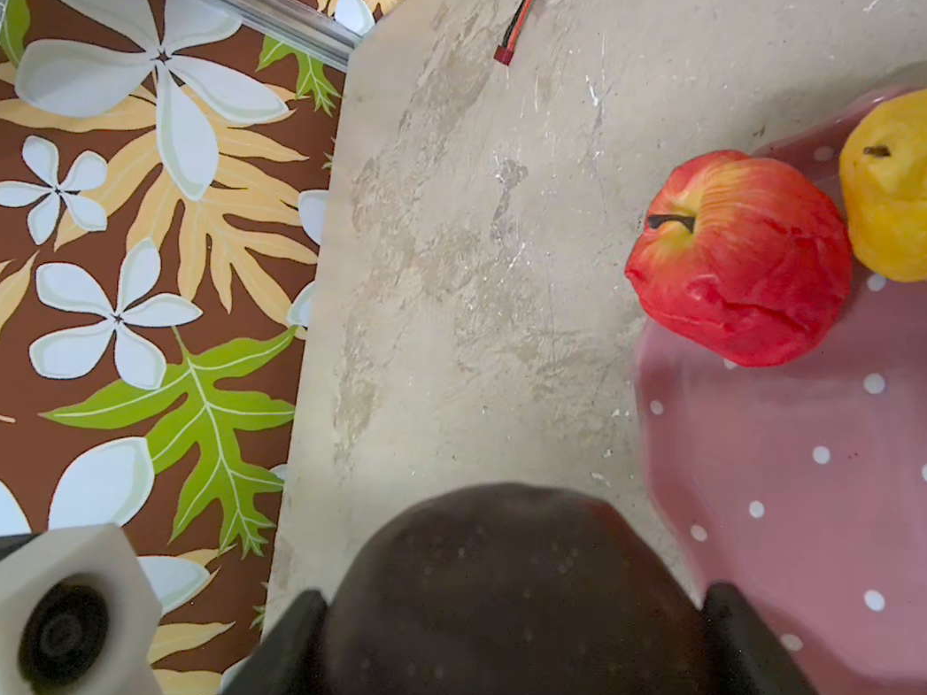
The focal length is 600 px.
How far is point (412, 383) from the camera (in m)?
0.479
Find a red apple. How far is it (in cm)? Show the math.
Position in the image: (740, 259)
Edges: (650, 208), (842, 304)
Apparent span = sqrt((842 - 650)**2 + (304 - 208)**2) = 215 px
Actual span ~ 7.2 cm
Distance from the camera = focal length * actual span / apparent span = 600 * 7.2 / 215 = 20.1 cm
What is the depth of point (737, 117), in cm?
29.0
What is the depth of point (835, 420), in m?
0.220
